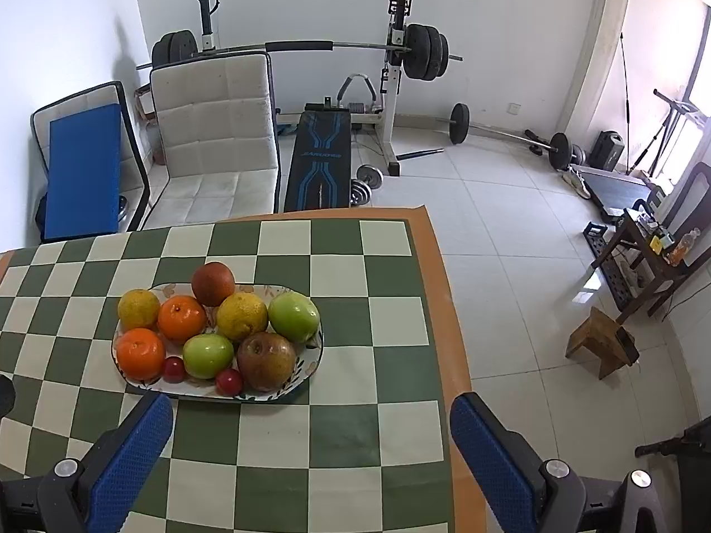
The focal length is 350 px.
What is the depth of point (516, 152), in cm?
200.4
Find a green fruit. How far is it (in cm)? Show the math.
Pixel: (208, 355)
Endpoints: (207, 333), (207, 379)
Span in the image = 379 − 333 = 46 px
Real span ≈ 5.0 cm
Distance = focal length × real span / span in the image = 350 × 5.0 / 46 = 38.0 cm
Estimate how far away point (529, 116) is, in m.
1.90
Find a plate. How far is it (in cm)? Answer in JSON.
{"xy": [307, 352], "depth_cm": 39.7}
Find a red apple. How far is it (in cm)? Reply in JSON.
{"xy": [174, 370], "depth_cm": 37.2}
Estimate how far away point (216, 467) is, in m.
0.34
